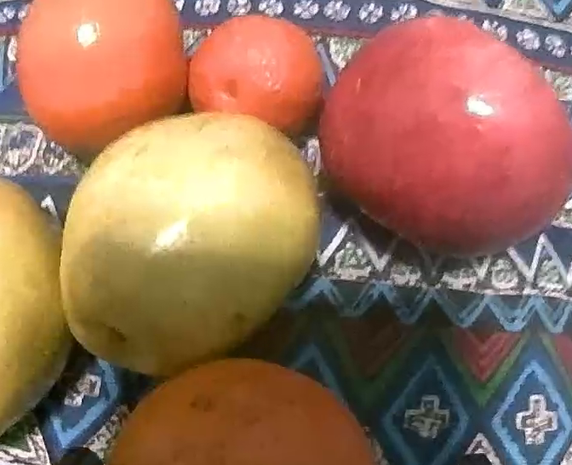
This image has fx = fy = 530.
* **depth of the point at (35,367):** 12 cm
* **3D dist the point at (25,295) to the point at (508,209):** 12 cm
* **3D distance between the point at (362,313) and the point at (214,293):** 6 cm
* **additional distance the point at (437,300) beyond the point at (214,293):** 5 cm
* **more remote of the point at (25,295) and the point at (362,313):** The point at (362,313)
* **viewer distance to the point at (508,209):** 13 cm
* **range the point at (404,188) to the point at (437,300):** 5 cm
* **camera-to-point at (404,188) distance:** 13 cm
